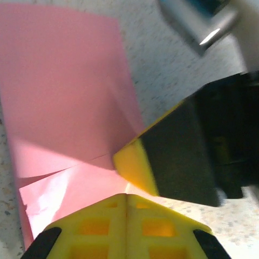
Comparing the paper plane at (59, 97) and point (150, 40), the smaller distance from the camera belongs to the paper plane at (59, 97).
The straight-line distance between point (177, 101) and the paper plane at (59, 97) is 10.2 cm.
Between point (38, 51) and point (154, 85), the greater distance from the camera belongs to point (154, 85).
Measured from the camera, point (112, 74) is 16.6 cm away.
The extra depth of point (177, 101) over point (235, 30) is 7.6 cm.
